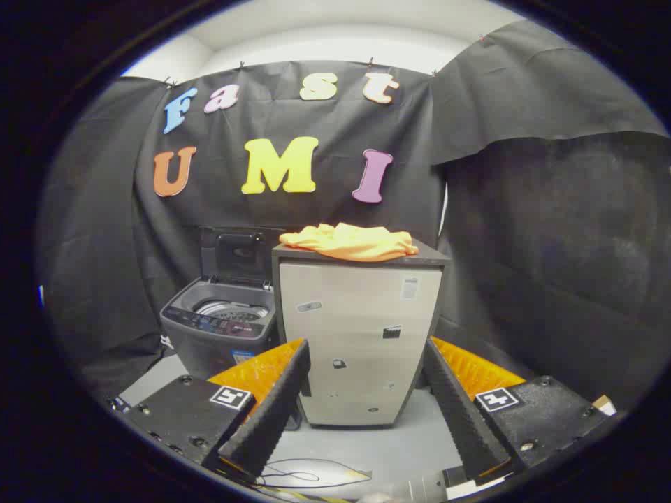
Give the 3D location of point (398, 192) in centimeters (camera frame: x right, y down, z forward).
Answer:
(29.1, -32.7, 101.5)

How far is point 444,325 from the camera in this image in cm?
95.3

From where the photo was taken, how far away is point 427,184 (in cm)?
96.1

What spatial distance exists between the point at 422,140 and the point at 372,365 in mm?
1109

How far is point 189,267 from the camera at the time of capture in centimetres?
108.6

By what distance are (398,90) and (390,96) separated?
83 mm

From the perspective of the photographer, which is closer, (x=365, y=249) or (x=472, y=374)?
(x=472, y=374)

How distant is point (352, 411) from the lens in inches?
22.46

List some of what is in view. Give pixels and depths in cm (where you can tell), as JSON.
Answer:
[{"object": "thin cable", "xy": [296, 478]}, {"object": "grey top-loading washing machine", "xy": [216, 328], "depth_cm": 47.9}, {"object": "pale cabinet", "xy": [359, 335], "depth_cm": 48.0}, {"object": "orange garment", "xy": [350, 241], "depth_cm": 44.9}, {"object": "grey floor", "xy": [380, 447]}]

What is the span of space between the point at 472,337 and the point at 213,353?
92.4cm

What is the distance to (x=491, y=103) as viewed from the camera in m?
0.398

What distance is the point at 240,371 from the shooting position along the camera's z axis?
0.097 m

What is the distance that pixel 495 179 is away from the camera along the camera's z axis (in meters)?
0.570

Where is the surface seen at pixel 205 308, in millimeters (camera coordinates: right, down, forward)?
(-489, 231, 699)

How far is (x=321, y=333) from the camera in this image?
0.481 meters

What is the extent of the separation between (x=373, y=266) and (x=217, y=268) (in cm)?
61.1

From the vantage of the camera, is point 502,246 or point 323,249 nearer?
point 323,249

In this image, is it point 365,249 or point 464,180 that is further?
point 464,180
